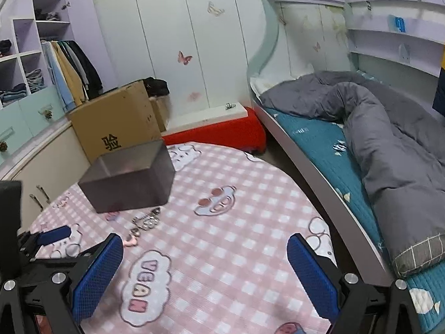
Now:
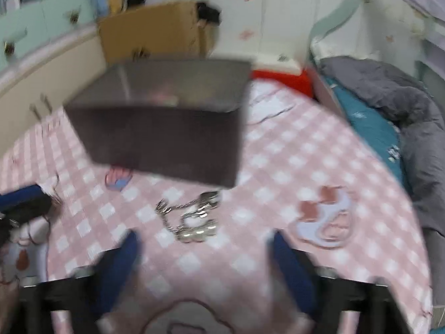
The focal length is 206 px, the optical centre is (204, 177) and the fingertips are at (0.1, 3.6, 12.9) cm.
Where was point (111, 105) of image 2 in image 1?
[102, 178]
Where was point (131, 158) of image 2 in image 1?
[116, 205]
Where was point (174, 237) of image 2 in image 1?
[141, 230]
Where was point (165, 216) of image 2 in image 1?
[136, 223]
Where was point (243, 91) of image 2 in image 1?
[159, 155]
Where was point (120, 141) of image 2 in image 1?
[110, 198]
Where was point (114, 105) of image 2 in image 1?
[103, 178]
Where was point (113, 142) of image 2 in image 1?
[106, 199]
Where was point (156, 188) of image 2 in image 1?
[131, 214]
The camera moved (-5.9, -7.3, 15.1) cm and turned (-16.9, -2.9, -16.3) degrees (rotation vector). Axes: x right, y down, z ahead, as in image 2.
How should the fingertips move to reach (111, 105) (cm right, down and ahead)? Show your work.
In image 1: (102, 178)
Lens distortion: too large to triangulate
Depth by eye ≈ 11.7 cm
Right of the camera ≈ -6.0 cm
Down from the camera ≈ -4.7 cm
Offset = (right, down, depth) - fingertips = (-6.0, -4.7, 11.7) - (0.1, 3.6, 12.9) = (-6.1, -8.3, -1.2) cm
Would closing now pinch that exact spot? no
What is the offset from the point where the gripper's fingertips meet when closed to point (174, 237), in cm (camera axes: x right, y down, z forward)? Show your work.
In image 1: (141, 230)
Lens distortion: small
Without the rotation = (141, 230) rotated by (16.9, 2.9, 16.3) degrees = (150, 151)
Disparity in y = 151 - 237 = -86 px
Pixels from centre = 151 - 177 = -26 px
Depth = (focal length · move down - pixels from centre · move ahead) / disparity = (206 · (-7.3) - (-26) · 15.1) / (-86) = (-1503.8 - (-392.6)) / (-86) = -1111.2 / (-86) = 12.9 cm
Right of the camera ≈ -2.0 cm
Down from the camera ≈ 3.9 cm
Offset = (right, down, depth) - fingertips = (-2.0, 3.9, 12.9) - (0.1, 3.6, 12.9) = (-2.1, 0.3, 0.0) cm
Would closing now pinch that exact spot? maybe
